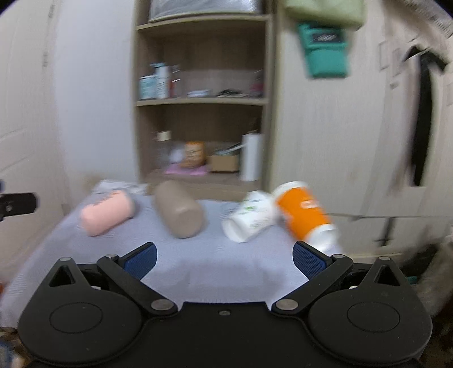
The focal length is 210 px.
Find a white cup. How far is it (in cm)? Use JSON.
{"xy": [249, 216], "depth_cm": 35.0}
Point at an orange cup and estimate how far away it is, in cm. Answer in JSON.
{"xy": [304, 214], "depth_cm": 34.9}
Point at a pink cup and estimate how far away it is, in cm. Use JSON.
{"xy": [106, 214], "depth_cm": 35.1}
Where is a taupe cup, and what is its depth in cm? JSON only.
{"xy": [180, 212], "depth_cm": 33.6}
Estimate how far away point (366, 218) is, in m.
0.70
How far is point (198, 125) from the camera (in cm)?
94.7
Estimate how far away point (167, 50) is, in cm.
78.6
